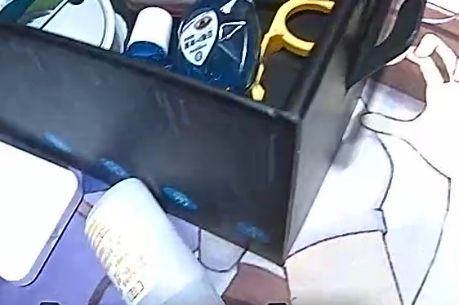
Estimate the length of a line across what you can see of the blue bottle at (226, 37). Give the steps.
Real size ≈ 2.6 cm
Endpoints: (181, 22), (259, 49)
Size in the image = √((259 − 181)² + (49 − 22)²) = 83 px
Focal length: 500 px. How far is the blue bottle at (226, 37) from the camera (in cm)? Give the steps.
Depth = focal length × real size / size in the image = 500 × 2.6 / 83 = 15.7 cm
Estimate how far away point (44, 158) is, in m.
0.164
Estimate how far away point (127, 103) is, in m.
0.097
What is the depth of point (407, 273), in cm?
12.9
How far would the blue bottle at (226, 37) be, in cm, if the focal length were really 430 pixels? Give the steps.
Depth = focal length × real size / size in the image = 430 × 2.6 / 83 = 13.5 cm
